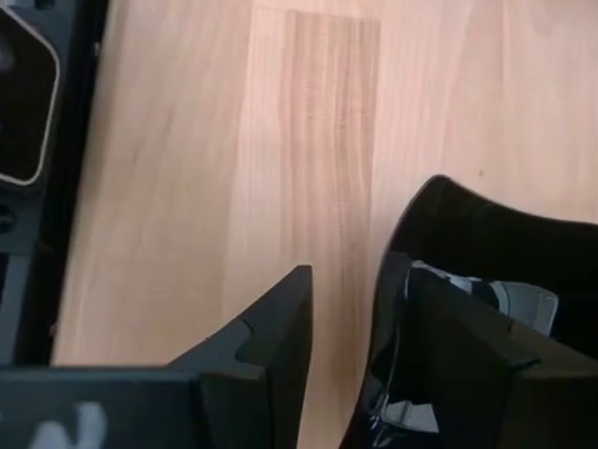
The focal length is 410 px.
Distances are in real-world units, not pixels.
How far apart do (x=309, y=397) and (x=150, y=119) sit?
4.23 inches

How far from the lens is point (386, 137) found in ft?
0.469

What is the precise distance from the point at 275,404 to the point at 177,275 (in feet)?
0.262

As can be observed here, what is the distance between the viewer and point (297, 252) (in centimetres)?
13.7

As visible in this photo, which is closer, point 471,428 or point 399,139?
point 471,428

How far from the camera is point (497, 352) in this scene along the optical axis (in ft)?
0.205

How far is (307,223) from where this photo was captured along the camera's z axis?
13.8cm

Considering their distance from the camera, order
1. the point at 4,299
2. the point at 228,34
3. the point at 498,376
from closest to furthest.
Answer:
the point at 498,376, the point at 4,299, the point at 228,34

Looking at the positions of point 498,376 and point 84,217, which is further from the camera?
point 84,217

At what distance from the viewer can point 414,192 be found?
140mm

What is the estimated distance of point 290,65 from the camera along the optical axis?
0.146 meters

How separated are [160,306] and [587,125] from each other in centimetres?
16.7

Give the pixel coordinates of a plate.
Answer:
(552, 281)

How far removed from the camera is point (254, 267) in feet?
0.445

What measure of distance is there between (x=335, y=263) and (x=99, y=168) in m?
0.085

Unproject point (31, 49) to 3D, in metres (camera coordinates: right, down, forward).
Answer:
(-0.073, -0.048, 0.116)

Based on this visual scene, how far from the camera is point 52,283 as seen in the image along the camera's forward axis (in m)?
0.134

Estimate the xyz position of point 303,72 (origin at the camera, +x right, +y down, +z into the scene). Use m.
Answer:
(0.002, -0.055, 0.146)
